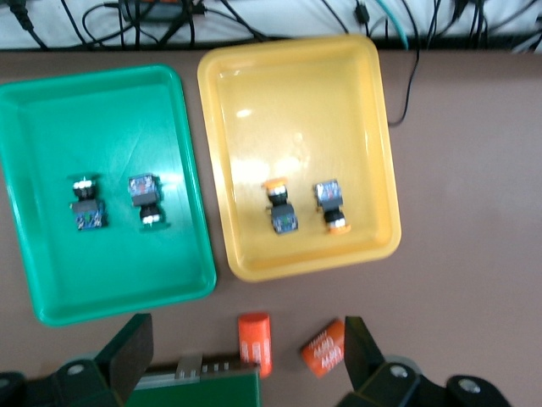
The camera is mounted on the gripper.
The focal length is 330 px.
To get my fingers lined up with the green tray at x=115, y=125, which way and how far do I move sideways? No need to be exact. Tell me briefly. Around 215mm left.
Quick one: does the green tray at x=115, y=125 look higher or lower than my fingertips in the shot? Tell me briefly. The green tray at x=115, y=125 is higher in the shot.
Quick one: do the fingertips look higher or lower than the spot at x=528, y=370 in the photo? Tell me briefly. The fingertips are higher in the photo.
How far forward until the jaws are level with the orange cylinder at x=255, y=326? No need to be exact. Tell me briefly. I'd say 295mm.
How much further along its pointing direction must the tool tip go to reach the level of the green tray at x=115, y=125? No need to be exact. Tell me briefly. 331mm ahead.
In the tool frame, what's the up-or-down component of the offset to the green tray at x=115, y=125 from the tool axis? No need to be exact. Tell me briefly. Should be 139mm up.
